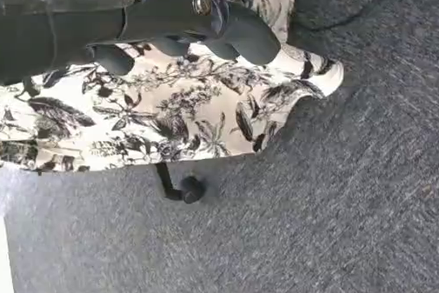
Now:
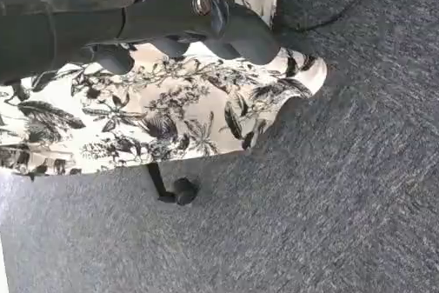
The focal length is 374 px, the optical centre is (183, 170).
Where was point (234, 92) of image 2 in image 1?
[246, 93]
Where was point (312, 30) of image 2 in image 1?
[328, 30]
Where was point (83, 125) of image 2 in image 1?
[93, 123]
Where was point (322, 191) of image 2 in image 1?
[334, 195]
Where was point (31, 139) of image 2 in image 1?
[40, 135]
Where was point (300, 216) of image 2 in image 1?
[310, 219]
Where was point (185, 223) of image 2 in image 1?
[192, 221]
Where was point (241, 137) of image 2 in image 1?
[252, 139]
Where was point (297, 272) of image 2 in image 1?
[305, 276]
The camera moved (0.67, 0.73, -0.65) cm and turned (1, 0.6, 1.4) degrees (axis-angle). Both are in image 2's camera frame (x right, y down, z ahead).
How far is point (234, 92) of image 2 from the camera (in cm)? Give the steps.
Same point in image 1: (246, 93)
Lens distortion: small
With the camera's turn undone = (246, 93) rotated by (-1, -0.6, -1.4) degrees = (240, 98)
Parallax in x = 240 − 234 = 6 px, too small to triangulate
Estimated depth ≈ 43.2 cm
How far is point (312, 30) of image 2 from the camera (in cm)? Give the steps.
Same point in image 1: (328, 30)
Lens distortion: small
With the camera's turn undone = (328, 30) rotated by (-1, -0.6, -1.4) degrees = (319, 35)
Parallax in x = 319 − 312 = 7 px, too small to triangulate
Estimated depth ≈ 47.4 cm
